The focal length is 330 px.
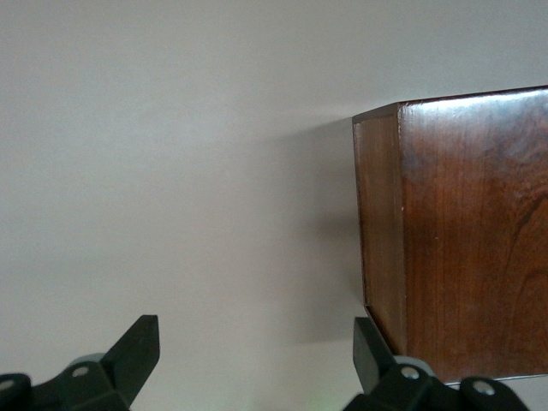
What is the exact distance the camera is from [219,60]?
1.744 ft

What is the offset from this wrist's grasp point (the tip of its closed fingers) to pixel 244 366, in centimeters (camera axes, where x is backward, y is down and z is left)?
(-47.5, 24.3, 5.2)

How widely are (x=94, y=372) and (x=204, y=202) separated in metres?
0.482

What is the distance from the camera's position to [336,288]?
60.8 cm

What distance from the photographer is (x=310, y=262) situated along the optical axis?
598mm

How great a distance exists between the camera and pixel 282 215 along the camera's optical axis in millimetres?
581

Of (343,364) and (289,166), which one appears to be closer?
(289,166)

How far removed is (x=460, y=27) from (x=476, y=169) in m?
0.307

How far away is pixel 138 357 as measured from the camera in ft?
0.422

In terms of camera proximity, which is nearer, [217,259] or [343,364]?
[217,259]

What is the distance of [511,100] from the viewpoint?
34.2cm

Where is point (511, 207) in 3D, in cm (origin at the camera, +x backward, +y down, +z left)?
(-36.4, -0.2, -26.0)

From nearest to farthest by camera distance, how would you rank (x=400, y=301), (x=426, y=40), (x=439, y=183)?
(x=439, y=183), (x=400, y=301), (x=426, y=40)

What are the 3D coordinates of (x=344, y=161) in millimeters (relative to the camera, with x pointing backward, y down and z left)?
(-563, -81, -115)

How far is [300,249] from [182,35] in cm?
40.3

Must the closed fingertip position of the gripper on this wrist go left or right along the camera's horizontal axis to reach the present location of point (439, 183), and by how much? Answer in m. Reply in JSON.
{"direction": "right", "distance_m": 0.187}

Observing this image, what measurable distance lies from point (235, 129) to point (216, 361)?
0.437 m

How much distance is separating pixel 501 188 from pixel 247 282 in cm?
41.8

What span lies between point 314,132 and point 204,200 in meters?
0.222

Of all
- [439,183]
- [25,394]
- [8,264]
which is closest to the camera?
[25,394]

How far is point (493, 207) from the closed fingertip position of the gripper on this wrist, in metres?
0.326

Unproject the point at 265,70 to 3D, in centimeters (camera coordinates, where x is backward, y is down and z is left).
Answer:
(-53.5, -22.4, 1.7)

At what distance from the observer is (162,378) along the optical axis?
643mm

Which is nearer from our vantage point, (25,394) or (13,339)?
(25,394)

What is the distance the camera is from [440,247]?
371 millimetres

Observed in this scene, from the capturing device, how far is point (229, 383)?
0.645m

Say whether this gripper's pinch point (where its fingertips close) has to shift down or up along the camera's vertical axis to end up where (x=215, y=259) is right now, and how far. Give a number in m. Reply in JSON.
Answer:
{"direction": "down", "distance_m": 0.029}
